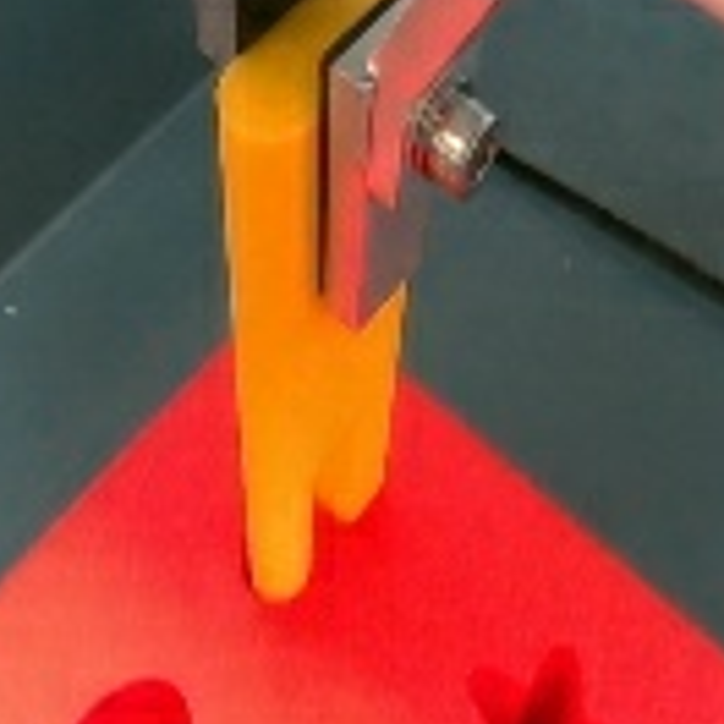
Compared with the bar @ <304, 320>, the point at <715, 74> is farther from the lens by 17.5 cm.
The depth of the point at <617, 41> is 33.4 cm.
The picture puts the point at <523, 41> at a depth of 35.0 cm.
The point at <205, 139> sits 36.3 cm from the camera.
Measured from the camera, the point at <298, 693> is 18.2 cm away.
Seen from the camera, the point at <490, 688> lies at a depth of 19.1 cm.
